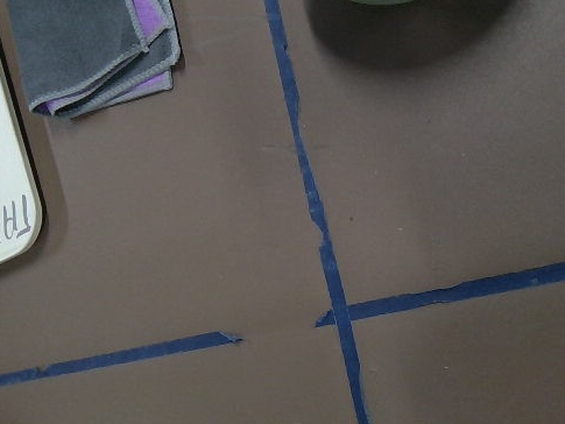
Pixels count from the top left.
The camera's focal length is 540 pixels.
camera to the surface at <433, 252> distance pls
I need it in centimetres. Approximately 31.8 centimetres.
how about the surface at <14, 51>, is it farther than 60 centimetres from the camera
Reply YES or NO. NO.
which one is more distant the surface at <72, 62> or the surface at <347, 22> The surface at <72, 62>.
closer one? the surface at <47, 8> / the surface at <439, 214> The surface at <439, 214>.
If I'm looking through this camera, how far away is the surface at <395, 162> (centimetres)? Approximately 32.9 centimetres.
